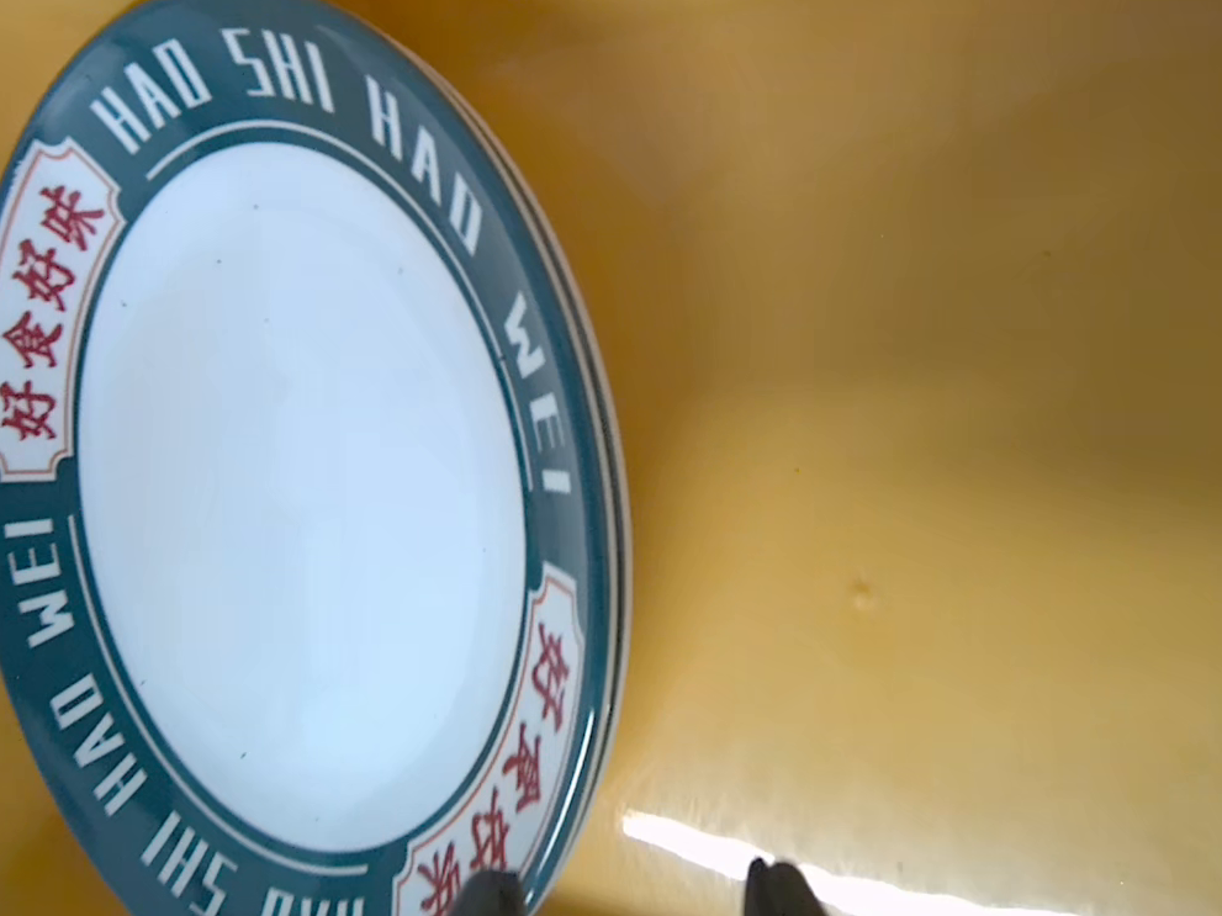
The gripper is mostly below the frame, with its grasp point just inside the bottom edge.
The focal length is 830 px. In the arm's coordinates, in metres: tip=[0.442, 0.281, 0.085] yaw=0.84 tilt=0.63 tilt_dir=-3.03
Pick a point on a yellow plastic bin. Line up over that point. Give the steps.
Yellow plastic bin: at (1169, 121)
Spot straight below the gripper: (786, 705)
Offset right in the picture ≈ 0.055 m
Offset up in the picture ≈ 0.090 m
Picture right, in the arm's axes = (cos(yaw), sin(yaw)) = (cos(0.84), sin(0.84)) = (0.667, 0.745)
Picture up, in the arm's axes = (-sin(yaw), cos(yaw)) = (-0.745, 0.667)
Move = offset right * picture right + offset up * picture up = 0.055 * (0.667, 0.745) + 0.090 * (-0.745, 0.667) = (-0.030, 0.101) m
Goal = tip + move = (0.442, 0.281) + (-0.030, 0.101) = (0.412, 0.382) m
Length of the move = sqrt((-0.030)^2 + 0.101^2) = 0.105 m
Lined up before moving (within 0.02 m)? 0.105 >= 0.02, so no
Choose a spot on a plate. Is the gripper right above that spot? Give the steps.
Plate: at (299, 465)
Spot straight below the gripper: (786, 705)
Offset right in the picture ≈ -0.107 m
Offset up in the picture ≈ 0.038 m
Picture right, in the arm's axes = (cos(yaw), sin(yaw)) = (cos(0.84), sin(0.84)) = (0.667, 0.745)
Picture up, in the arm's axes = (-sin(yaw), cos(yaw)) = (-0.745, 0.667)
Move = offset right * picture right + offset up * picture up = -0.107 * (0.667, 0.745) + 0.038 * (-0.745, 0.667) = (-0.100, -0.054) m
Goal = tip + move = (0.442, 0.281) + (-0.100, -0.054) = (0.342, 0.227) m
Length of the move = sqrt((-0.100)^2 + (-0.054)^2) = 0.114 m
Lined up (within 0.02 m)? 0.114 >= 0.02, so no
